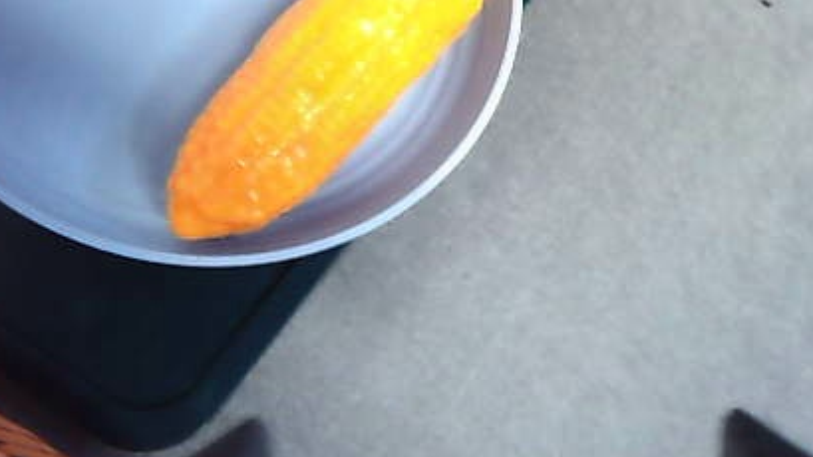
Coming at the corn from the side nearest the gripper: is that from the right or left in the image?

right

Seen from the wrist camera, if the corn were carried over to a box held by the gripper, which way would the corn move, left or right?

right

